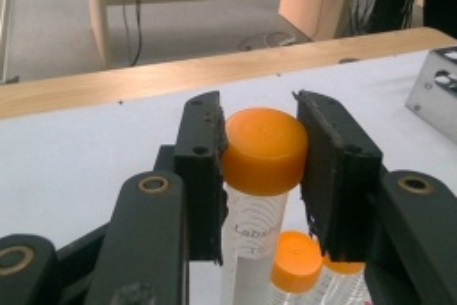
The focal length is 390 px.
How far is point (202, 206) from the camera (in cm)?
8.1
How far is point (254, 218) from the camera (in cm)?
11.0
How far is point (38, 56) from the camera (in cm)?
182.0
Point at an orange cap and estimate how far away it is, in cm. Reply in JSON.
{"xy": [265, 154], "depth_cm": 9.6}
